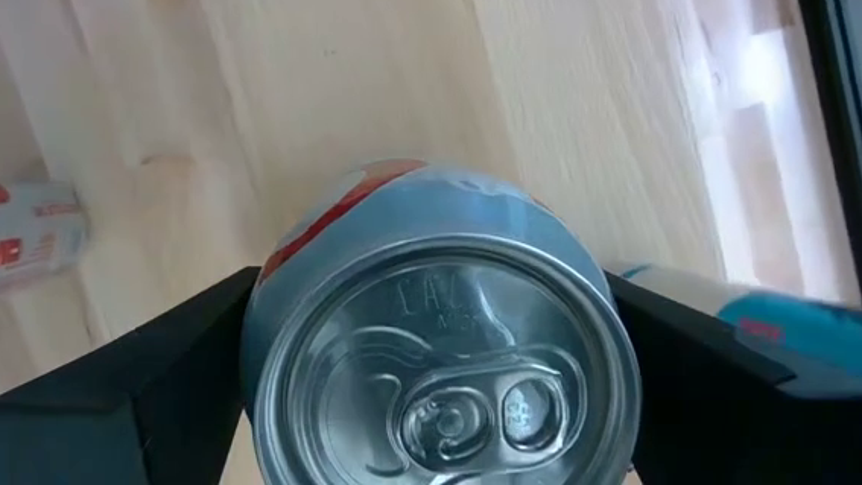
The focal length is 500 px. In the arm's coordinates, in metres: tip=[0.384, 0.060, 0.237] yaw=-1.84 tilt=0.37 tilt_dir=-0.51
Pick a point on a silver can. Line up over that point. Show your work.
Silver can: pixel (440, 365)
Where the gripper would land: (432, 296)
Offset right in the image ≈ -0.006 m
Offset up in the image ≈ -0.005 m
Image right, in the arm's axes = (cos(yaw), sin(yaw)) = (cos(-1.84), sin(-1.84)) = (-0.266, -0.964)
Image up, in the arm's axes = (-sin(yaw), cos(yaw)) = (0.964, -0.266)
Move = offset right × image right + offset up × image up = -0.006 × (-0.266, -0.964) + (-0.005) × (0.964, -0.266) = (-0.003, 0.007) m
Target = tip + move = (0.384, 0.060) + (-0.003, 0.007) = (0.381, 0.067) m
Length of the move = √((-0.003)² + 0.007²) = 0.008 m
Lined up already (within 0.02 m)? 0.008 < 0.02, so yes
